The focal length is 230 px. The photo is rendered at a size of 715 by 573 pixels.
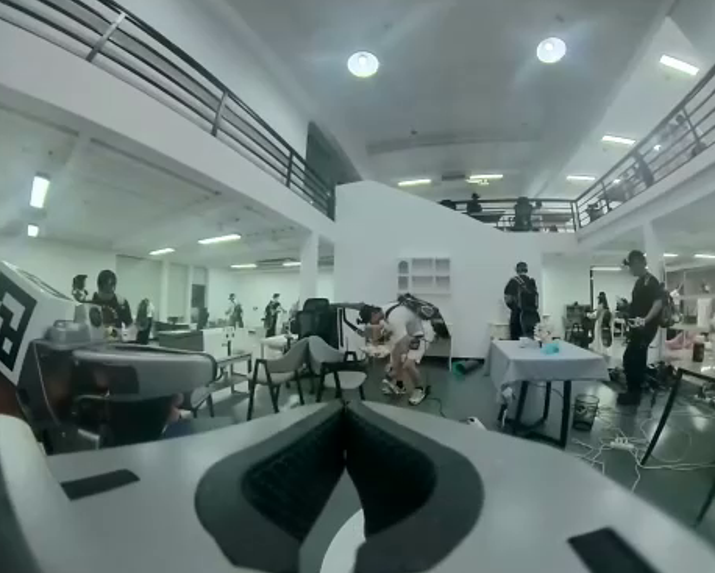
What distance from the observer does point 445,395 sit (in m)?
2.723

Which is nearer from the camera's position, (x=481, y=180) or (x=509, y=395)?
(x=509, y=395)

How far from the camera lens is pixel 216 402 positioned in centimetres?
221.7

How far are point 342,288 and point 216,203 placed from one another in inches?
110.80

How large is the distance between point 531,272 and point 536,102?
446.1 centimetres

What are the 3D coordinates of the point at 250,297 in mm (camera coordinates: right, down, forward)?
(-2714, 287, 5642)

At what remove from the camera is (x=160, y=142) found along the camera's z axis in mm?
1519

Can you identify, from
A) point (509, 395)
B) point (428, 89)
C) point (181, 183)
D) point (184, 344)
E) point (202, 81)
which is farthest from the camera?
point (428, 89)

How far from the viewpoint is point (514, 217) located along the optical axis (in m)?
5.553

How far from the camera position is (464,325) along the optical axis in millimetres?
4142

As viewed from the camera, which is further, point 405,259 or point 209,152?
point 405,259

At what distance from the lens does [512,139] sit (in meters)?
5.765

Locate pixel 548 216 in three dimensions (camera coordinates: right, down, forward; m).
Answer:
(5.174, -1.863, 5.260)

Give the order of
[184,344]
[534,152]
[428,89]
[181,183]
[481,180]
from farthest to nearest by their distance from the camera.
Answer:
[481,180] → [534,152] → [428,89] → [184,344] → [181,183]

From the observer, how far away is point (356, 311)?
11.909 feet

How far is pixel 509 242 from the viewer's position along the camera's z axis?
4.115m

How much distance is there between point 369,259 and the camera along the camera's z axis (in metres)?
4.686

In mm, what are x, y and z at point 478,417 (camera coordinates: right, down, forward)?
(1241, 1336, 2097)

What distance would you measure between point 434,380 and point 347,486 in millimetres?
2405

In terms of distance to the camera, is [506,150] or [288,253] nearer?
[288,253]

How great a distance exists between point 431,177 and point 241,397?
908.9cm

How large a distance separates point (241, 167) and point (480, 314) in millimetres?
4471

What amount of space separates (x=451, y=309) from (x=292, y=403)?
3161 mm
